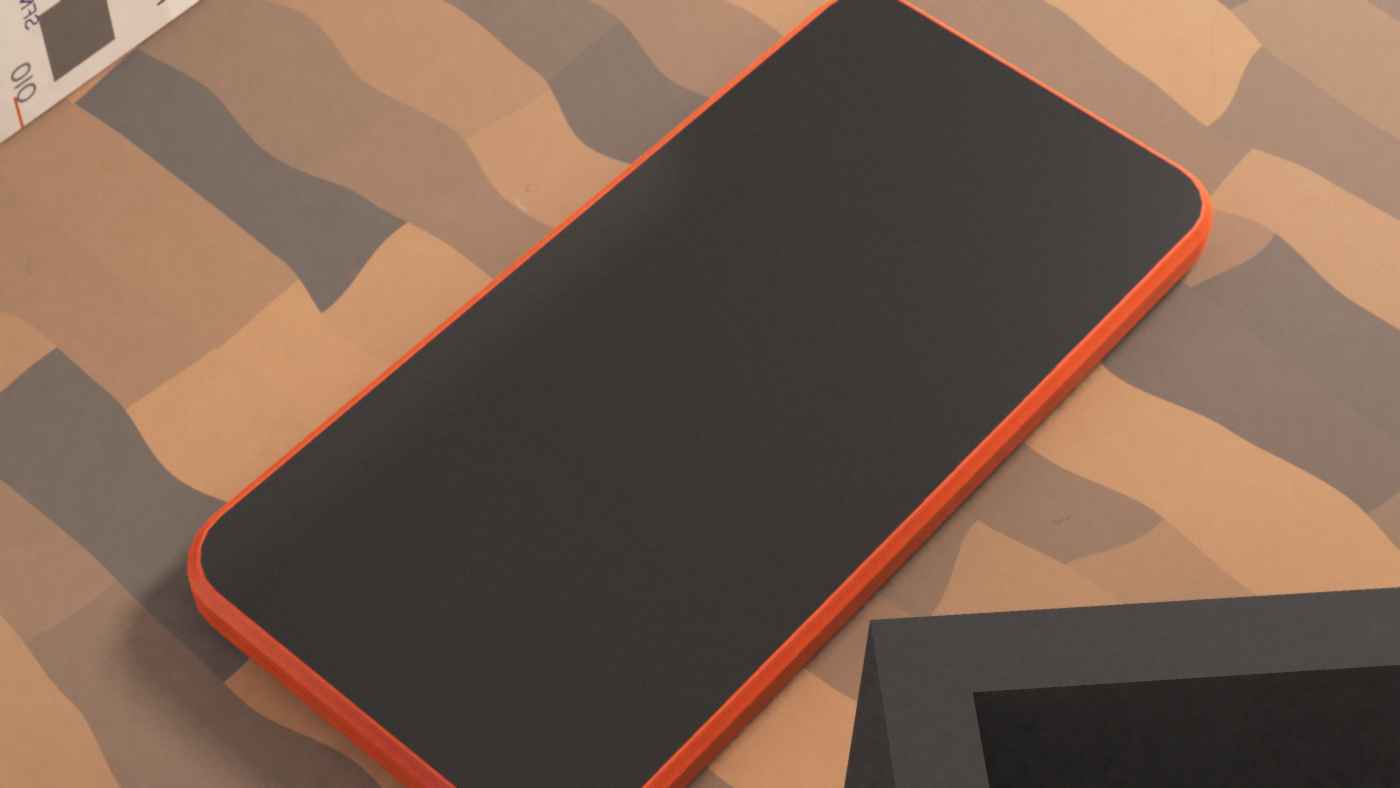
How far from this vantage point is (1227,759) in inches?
10.65

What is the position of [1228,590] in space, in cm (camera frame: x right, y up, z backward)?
(7.4, -2.7, -35.1)

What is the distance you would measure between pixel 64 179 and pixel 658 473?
110 mm

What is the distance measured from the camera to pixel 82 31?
394 mm

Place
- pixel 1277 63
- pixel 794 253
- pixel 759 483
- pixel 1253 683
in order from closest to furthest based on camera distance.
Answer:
1. pixel 1253 683
2. pixel 759 483
3. pixel 794 253
4. pixel 1277 63

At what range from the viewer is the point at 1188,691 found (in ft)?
0.846

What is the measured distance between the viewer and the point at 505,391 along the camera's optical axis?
1.175 ft

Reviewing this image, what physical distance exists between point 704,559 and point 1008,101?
99 mm

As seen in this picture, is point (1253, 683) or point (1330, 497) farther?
point (1330, 497)

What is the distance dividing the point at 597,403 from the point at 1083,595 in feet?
0.240

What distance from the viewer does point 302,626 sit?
334mm

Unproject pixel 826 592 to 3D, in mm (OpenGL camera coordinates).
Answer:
(17, -27, -339)

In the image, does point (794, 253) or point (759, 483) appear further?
point (794, 253)

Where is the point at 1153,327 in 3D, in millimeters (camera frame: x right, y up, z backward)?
(68, 10, -379)

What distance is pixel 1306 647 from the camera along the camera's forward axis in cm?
25.8

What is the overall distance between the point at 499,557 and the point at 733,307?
0.179 feet

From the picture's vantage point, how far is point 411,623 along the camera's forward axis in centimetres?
33.5

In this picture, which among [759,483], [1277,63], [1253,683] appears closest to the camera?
[1253,683]

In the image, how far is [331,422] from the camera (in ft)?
1.162

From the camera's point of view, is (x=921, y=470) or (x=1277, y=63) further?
(x=1277, y=63)

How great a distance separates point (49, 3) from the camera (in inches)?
15.15

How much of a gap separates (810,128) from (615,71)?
1.46 inches

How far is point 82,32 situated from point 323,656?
12.0cm
